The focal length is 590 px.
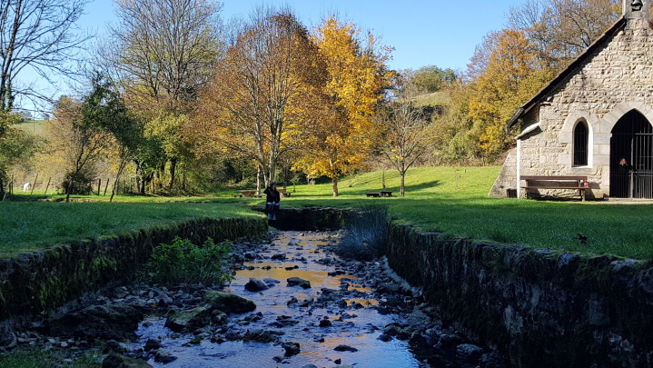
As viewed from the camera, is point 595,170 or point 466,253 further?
point 595,170

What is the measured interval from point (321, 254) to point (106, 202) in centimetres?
1187

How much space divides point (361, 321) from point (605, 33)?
61.1 feet

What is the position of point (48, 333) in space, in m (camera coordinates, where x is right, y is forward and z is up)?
(-3.22, 6.98, -1.73)

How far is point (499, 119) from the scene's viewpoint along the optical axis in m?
44.4

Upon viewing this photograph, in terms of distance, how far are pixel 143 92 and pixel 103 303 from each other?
3535 cm

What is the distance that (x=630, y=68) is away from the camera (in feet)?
72.9

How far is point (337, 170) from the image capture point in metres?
36.3

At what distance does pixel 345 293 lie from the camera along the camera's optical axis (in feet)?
34.6

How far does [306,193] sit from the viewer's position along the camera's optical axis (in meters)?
41.3

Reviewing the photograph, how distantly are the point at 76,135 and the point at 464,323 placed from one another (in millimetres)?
25647

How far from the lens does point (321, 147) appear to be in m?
33.8

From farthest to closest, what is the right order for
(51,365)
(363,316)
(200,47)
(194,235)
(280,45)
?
(200,47)
(280,45)
(194,235)
(363,316)
(51,365)

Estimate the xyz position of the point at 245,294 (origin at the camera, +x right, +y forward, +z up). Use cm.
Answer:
(-142, 1045, -196)

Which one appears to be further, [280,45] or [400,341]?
[280,45]

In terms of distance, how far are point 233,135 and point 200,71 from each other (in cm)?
1220

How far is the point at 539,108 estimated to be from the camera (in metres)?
23.4

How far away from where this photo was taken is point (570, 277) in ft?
17.5

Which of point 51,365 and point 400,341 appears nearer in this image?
point 51,365

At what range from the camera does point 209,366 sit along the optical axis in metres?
6.46

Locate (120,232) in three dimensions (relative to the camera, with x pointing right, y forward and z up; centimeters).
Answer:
(-368, 1066, -86)

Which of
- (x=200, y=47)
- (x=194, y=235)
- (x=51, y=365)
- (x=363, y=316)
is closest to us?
(x=51, y=365)

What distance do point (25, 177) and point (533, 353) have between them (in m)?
50.1
